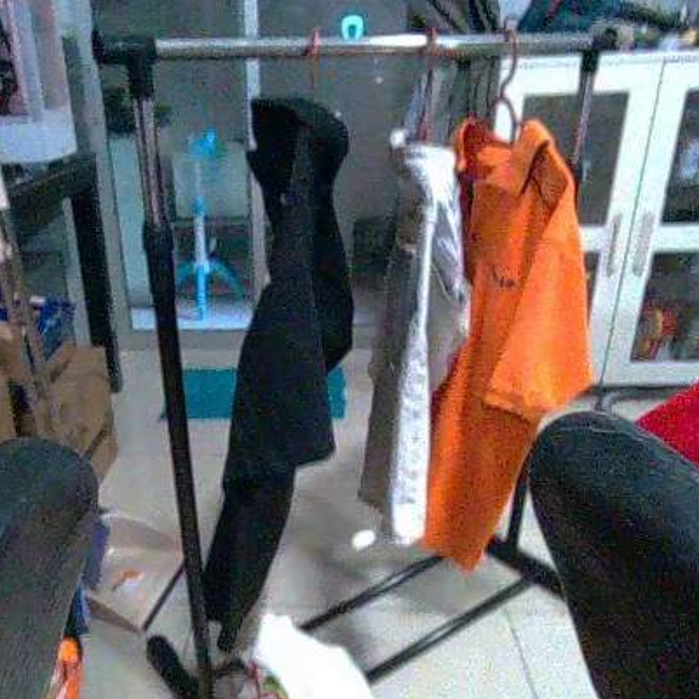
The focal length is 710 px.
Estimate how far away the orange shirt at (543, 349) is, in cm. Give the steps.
Real size ≈ 15.7 cm
Edge pixels: (465, 341), (591, 354)
Apparent size = √((591 − 465)² + (354 − 341)²) = 127 px
Distance from the camera = focal length × real size ÷ apparent size = 710 × 15.7 ÷ 127 = 87.8 cm
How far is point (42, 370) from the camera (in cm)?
113.6
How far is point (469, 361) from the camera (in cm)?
93.4
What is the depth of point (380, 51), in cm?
75.9
